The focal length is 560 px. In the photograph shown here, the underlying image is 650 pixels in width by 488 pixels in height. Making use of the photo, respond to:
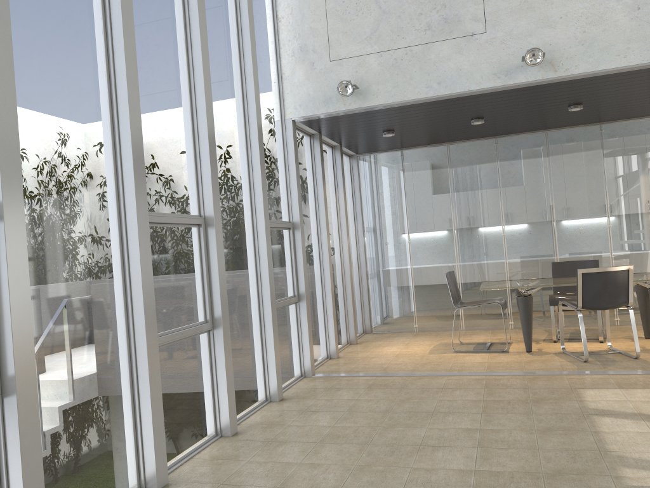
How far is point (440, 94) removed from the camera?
5.41m

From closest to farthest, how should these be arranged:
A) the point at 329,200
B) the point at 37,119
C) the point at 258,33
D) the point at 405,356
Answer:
the point at 37,119 → the point at 258,33 → the point at 405,356 → the point at 329,200

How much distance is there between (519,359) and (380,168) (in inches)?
143

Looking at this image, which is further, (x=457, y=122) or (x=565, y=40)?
(x=457, y=122)

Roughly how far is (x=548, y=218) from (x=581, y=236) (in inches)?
19.0

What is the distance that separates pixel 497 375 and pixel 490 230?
307cm

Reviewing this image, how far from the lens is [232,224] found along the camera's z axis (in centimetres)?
463

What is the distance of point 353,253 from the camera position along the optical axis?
832 centimetres

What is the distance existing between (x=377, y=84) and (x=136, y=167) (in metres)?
3.05

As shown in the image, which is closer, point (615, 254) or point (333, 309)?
point (333, 309)

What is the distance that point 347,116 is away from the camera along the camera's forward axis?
235 inches

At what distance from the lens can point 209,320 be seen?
410 centimetres

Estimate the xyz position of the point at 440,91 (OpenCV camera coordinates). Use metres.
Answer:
(1.11, -1.47, 5.41)

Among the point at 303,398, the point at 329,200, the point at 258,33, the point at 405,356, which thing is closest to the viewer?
the point at 303,398

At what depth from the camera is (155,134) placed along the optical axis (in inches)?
145

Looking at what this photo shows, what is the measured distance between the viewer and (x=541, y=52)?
194 inches

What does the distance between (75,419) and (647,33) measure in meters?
5.28

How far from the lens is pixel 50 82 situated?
284cm

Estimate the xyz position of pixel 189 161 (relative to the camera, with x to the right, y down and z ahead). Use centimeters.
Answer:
(-98, -59, 407)

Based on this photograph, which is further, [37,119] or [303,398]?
[303,398]

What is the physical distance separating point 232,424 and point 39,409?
68.3 inches

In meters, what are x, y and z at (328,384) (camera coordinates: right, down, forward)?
(0.03, 1.36, 5.46)

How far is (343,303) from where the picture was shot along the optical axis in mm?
7599
